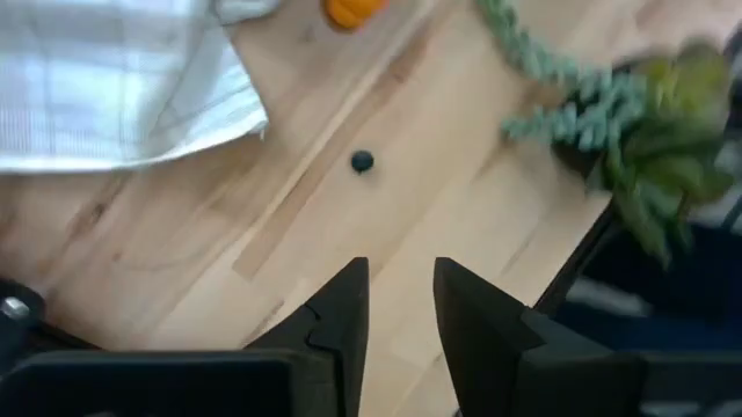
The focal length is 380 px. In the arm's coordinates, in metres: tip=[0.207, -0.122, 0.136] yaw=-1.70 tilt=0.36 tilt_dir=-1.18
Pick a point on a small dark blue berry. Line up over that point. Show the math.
Small dark blue berry: at (362, 161)
Going straight down, the gripper lands at: (318, 203)
Offset right in the image: about 0.029 m
Offset up in the image: about 0.029 m
Image right, in the arm's axes = (cos(yaw), sin(yaw)) = (cos(-1.70), sin(-1.70)) = (-0.129, -0.992)
Image up, in the arm's axes = (-sin(yaw), cos(yaw)) = (0.992, -0.129)
Move = offset right * image right + offset up * image up = 0.029 * (-0.129, -0.992) + 0.029 * (0.992, -0.129) = (0.025, -0.033) m
Goal = tip + move = (0.207, -0.122) + (0.025, -0.033) = (0.232, -0.155) m
Distance to move = sqrt(0.025^2 + (-0.033)^2) = 0.041 m
Lined up to begin with (within 0.02 m)? 0.041 >= 0.02, so no
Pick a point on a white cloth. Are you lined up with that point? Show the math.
White cloth: at (128, 90)
Going straight down, the gripper lands at: (318, 203)
Offset right in the image: about -0.103 m
Offset up in the image: about 0.068 m
Image right, in the arm's axes = (cos(yaw), sin(yaw)) = (cos(-1.70), sin(-1.70)) = (-0.129, -0.992)
Image up, in the arm's axes = (-sin(yaw), cos(yaw)) = (0.992, -0.129)
Move = offset right * image right + offset up * image up = -0.103 * (-0.129, -0.992) + 0.068 * (0.992, -0.129) = (0.081, 0.093) m
Goal = tip + move = (0.207, -0.122) + (0.081, 0.093) = (0.288, -0.029) m
Distance to move = sqrt(0.081^2 + 0.093^2) = 0.123 m
Lined up (within 0.02 m)? 0.123 >= 0.02, so no
